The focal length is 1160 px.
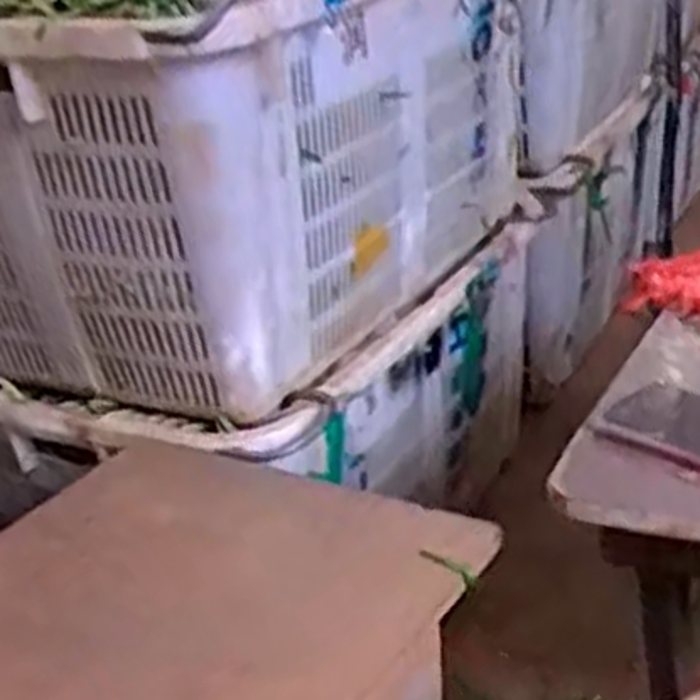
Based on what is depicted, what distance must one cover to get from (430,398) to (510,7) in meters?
0.465

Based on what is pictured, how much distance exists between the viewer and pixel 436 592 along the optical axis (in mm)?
779

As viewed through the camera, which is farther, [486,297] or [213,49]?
[486,297]

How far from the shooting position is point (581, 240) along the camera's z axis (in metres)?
1.714

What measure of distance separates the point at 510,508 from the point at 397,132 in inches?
21.41

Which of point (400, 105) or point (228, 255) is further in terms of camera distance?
point (400, 105)

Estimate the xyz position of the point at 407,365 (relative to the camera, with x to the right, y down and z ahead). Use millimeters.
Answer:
(61, 16, 1229)

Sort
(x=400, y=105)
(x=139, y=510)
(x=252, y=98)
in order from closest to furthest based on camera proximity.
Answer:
(x=139, y=510)
(x=252, y=98)
(x=400, y=105)

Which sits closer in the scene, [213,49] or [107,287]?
[213,49]

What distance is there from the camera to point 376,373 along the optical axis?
115.6 centimetres

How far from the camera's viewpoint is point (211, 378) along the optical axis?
101.5 cm

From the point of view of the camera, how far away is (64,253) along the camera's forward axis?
1086mm

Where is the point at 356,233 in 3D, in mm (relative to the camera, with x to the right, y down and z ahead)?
(7, -110, 1128)

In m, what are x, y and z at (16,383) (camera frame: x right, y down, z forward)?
(-0.322, 0.034, 1.144)

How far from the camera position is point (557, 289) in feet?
5.543

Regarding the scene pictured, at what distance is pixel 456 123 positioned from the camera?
1316 mm

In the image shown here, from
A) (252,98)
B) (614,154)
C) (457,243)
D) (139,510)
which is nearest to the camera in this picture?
(139,510)

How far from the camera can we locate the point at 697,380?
907 millimetres

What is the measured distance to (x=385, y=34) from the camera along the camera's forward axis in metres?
1.145

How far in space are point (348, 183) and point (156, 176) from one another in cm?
18.7

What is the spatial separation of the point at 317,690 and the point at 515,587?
0.716m

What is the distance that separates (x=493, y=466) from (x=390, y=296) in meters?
0.366

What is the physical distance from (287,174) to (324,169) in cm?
3.4
